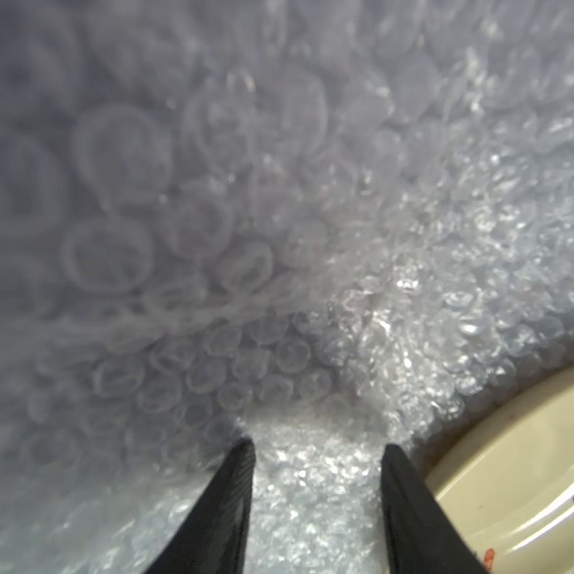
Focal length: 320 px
EE-frame delta to the bubble wrap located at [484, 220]: 5 cm right, 6 cm up, 2 cm forward
the cream plate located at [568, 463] forward offset from the gripper tips along the tool axis: 3 cm
lateral move to align with the cream plate: 12 cm right
